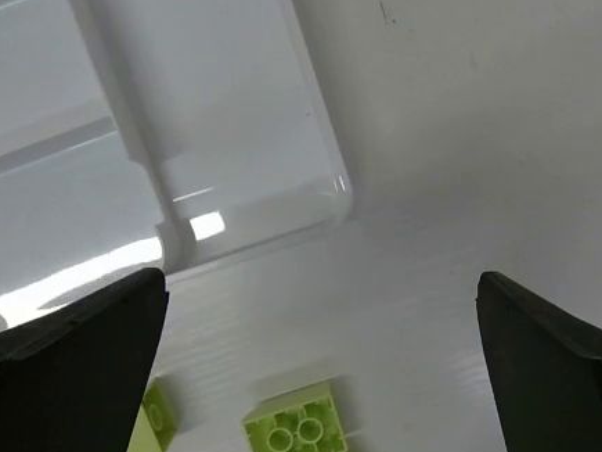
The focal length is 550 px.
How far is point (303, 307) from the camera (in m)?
0.294
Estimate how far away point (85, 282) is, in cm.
28.2
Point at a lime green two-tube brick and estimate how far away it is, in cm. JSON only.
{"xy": [292, 431], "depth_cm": 27.8}
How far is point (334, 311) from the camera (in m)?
0.295
